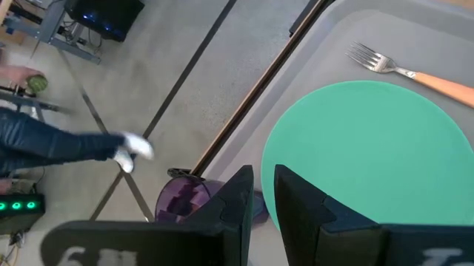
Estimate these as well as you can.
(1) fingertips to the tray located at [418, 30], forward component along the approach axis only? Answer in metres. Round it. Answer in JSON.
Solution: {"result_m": 0.25}
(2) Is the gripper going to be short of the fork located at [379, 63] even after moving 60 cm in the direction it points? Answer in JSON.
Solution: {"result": false}
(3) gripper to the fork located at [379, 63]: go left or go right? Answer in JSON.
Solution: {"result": "right"}
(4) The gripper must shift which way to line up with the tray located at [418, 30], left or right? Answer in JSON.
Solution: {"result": "right"}
